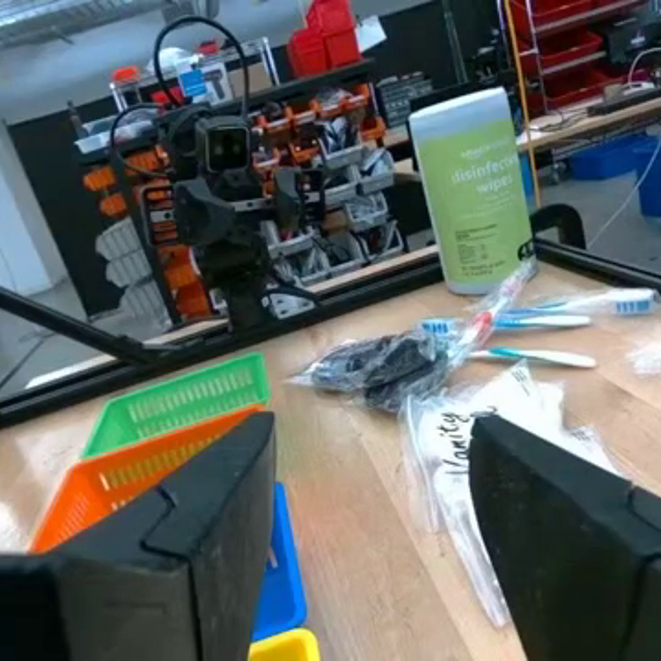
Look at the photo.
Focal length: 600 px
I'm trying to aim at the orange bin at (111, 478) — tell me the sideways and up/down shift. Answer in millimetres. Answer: left 158 millimetres and down 194 millimetres
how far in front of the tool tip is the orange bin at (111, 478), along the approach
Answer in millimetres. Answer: about 274 millimetres
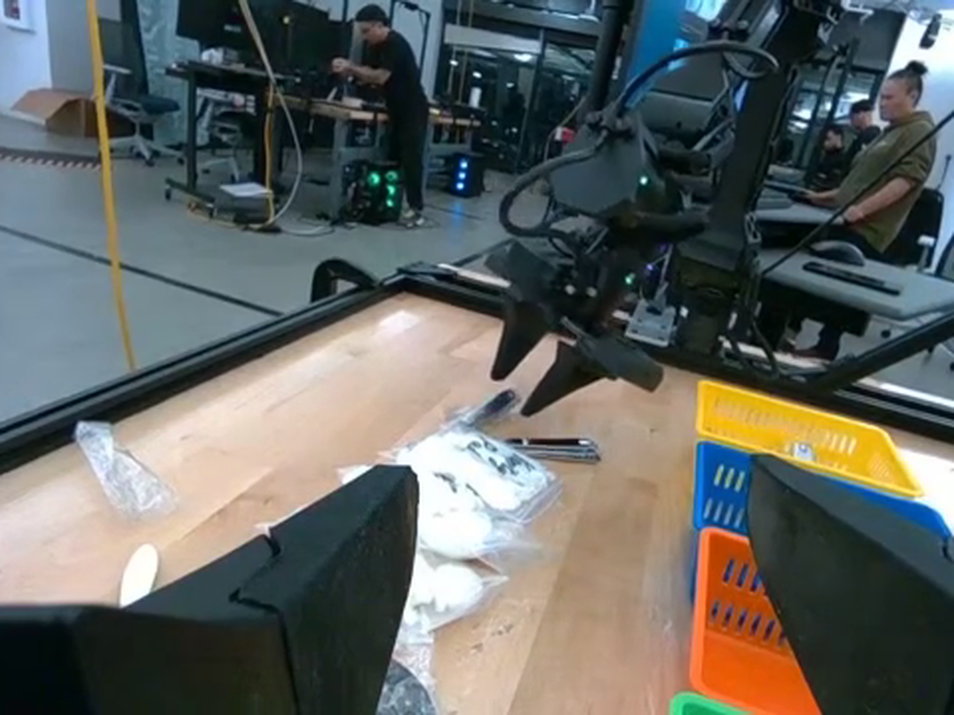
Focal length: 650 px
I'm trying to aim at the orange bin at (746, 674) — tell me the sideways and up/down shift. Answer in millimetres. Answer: right 105 millimetres and down 206 millimetres
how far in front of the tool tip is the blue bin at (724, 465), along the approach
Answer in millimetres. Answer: about 293 millimetres
